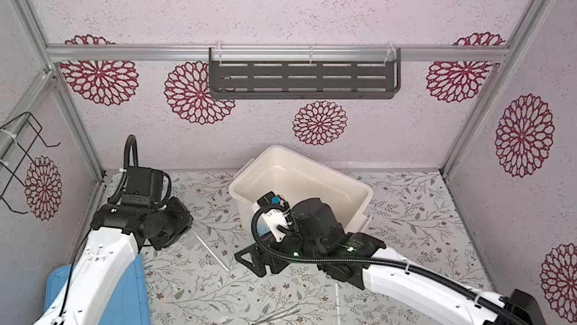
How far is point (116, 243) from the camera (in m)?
0.53
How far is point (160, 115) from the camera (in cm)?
111.1
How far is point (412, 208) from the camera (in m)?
1.15
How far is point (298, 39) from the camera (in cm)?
94.4
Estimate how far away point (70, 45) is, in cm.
93.9
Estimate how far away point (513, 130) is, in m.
0.97
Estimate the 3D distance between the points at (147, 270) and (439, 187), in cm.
95.1
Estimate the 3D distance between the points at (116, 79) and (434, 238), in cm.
101.4
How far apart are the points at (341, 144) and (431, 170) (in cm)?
33.5
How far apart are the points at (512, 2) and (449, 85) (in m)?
0.23
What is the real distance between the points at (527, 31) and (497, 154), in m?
0.31
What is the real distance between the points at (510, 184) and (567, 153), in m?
0.19
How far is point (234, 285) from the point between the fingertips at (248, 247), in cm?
22.9
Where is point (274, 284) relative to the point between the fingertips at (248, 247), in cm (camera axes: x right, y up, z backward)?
6.6, -11.8, -18.8
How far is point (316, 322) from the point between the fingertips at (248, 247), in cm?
28.5
